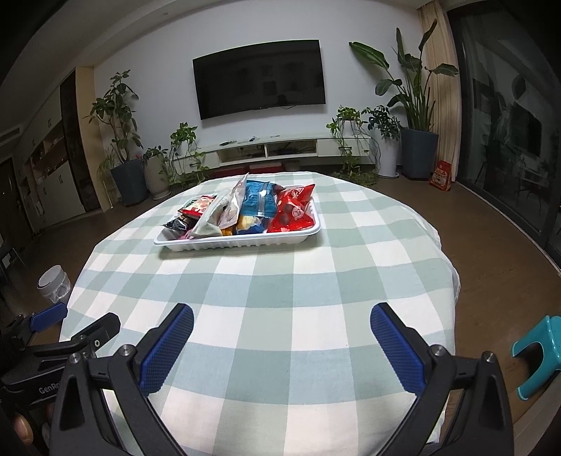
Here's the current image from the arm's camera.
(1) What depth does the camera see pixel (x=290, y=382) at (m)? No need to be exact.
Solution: 0.16 meters
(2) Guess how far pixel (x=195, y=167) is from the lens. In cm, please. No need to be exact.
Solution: 202 centimeters
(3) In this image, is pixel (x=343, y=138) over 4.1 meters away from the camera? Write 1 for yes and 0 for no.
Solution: 0
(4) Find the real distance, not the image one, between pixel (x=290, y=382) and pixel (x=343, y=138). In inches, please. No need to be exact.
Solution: 82 inches
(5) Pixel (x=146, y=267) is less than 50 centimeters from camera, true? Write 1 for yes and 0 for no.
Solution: 1
